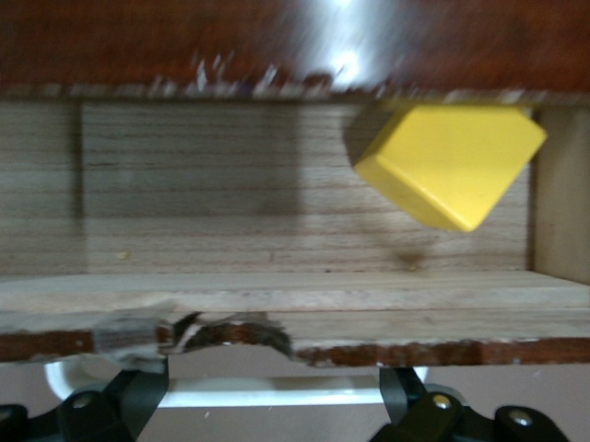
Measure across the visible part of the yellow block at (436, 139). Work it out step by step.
Real span ≈ 5.1 cm
Edge pixels: (400, 112), (504, 191)
Span in the image = √((504 − 400)² + (191 − 112)²) = 131 px
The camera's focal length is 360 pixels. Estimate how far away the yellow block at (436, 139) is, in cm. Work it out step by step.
Depth = focal length × real span ÷ span in the image = 360 × 5.1 ÷ 131 = 14.0 cm
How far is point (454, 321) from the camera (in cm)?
10.8
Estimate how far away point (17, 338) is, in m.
0.094
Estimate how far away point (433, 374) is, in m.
0.312
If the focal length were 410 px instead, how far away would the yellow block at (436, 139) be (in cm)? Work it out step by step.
Depth = focal length × real span ÷ span in the image = 410 × 5.1 ÷ 131 = 16.0 cm
